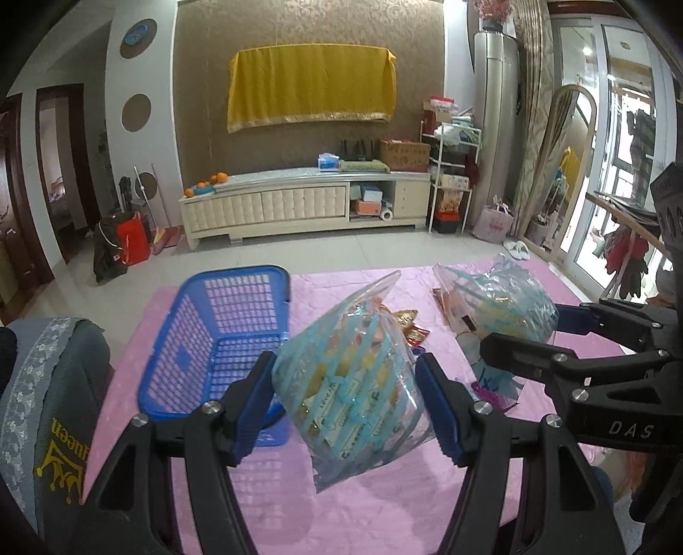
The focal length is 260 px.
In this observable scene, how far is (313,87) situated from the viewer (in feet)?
4.374

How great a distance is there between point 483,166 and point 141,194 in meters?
2.536

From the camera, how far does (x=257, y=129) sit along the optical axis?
149.6 centimetres

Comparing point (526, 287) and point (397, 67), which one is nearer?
point (526, 287)

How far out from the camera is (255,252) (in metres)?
1.514

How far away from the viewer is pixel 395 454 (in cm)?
8.6

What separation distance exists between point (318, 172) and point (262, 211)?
1.399 feet

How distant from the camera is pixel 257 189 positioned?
1.432m

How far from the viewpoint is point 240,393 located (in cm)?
7.8

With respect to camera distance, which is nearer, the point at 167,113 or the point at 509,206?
the point at 167,113

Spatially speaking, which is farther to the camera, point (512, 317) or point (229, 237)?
point (229, 237)

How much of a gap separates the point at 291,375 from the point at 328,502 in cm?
24.3

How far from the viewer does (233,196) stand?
4.673 ft

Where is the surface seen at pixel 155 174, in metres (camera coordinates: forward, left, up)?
(1.436, 1.428, 0.831)

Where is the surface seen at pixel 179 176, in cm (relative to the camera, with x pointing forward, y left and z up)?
(152.0, 122.7, 81.1)

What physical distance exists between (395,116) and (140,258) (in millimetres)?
2099

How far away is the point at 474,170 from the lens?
1.501 metres

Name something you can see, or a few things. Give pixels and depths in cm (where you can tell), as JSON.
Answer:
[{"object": "blue-and-purple packet", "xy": [495, 379]}, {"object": "blue mesh basket", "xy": [222, 337]}, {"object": "grey cushioned chair", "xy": [51, 392]}, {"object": "white cabinet", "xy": [298, 205], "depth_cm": 155.0}]
